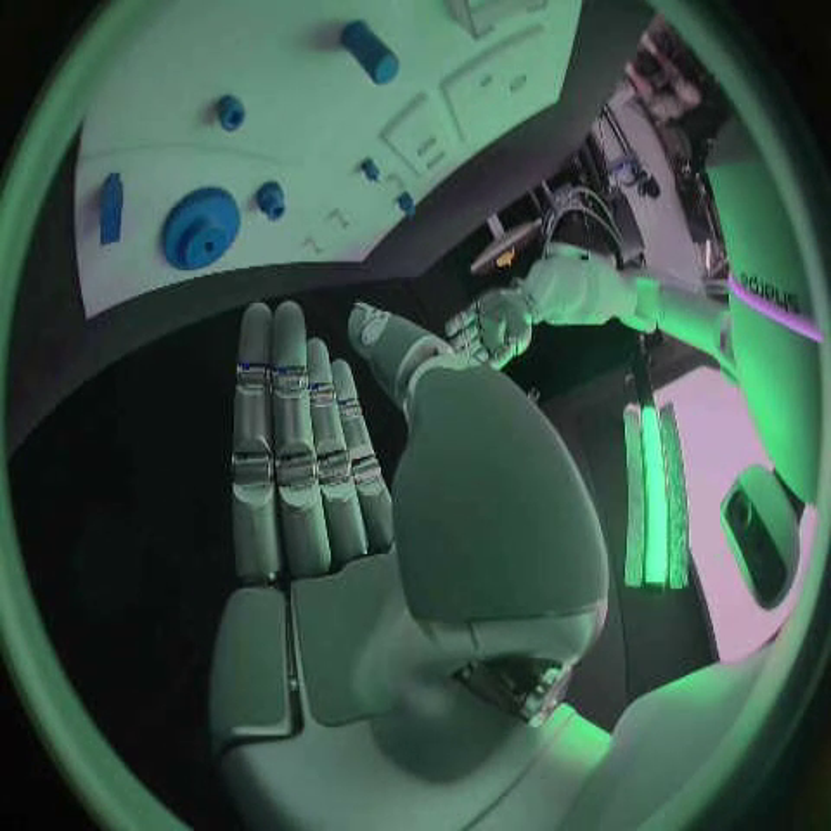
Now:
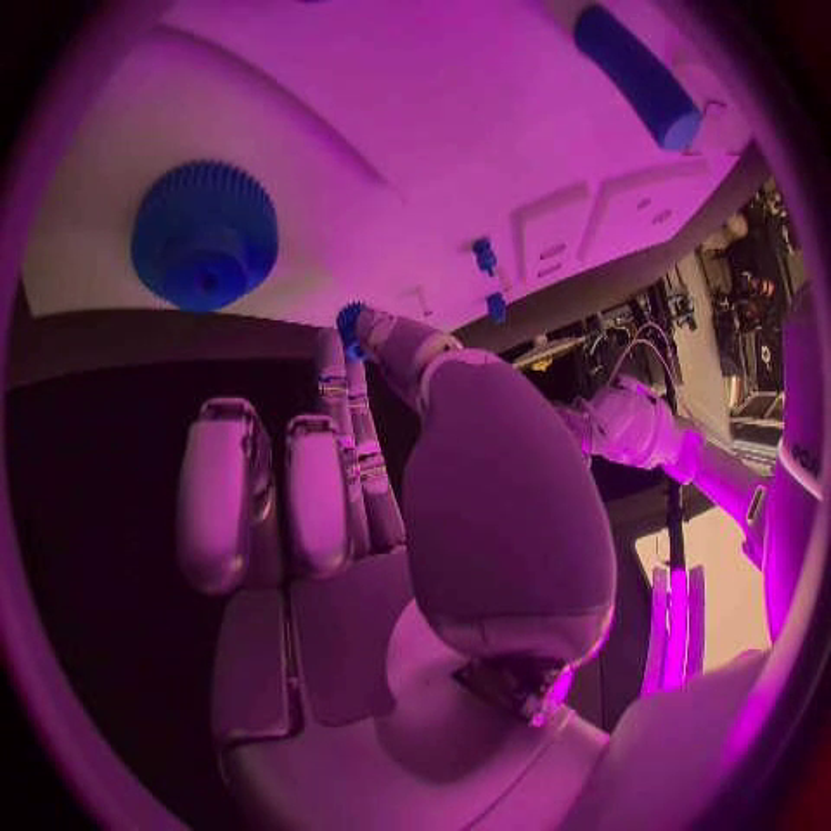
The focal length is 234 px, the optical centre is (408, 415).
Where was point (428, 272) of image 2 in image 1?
[337, 197]
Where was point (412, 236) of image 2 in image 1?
[315, 179]
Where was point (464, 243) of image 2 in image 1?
[355, 167]
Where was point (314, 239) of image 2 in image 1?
[257, 206]
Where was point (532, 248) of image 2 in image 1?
[408, 149]
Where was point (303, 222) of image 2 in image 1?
[249, 199]
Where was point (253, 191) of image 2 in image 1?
[221, 194]
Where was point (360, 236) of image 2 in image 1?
[283, 193]
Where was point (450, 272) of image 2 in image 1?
[355, 190]
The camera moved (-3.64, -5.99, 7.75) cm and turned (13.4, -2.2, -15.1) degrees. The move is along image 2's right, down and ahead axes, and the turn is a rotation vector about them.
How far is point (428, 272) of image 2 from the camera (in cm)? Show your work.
Match in image 1: (337, 197)
Lens distortion: too large to triangulate
Depth ≈ 16.0 cm
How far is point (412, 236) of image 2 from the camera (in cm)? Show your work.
Match in image 1: (315, 179)
Lens distortion: too large to triangulate
Depth ≈ 11.8 cm
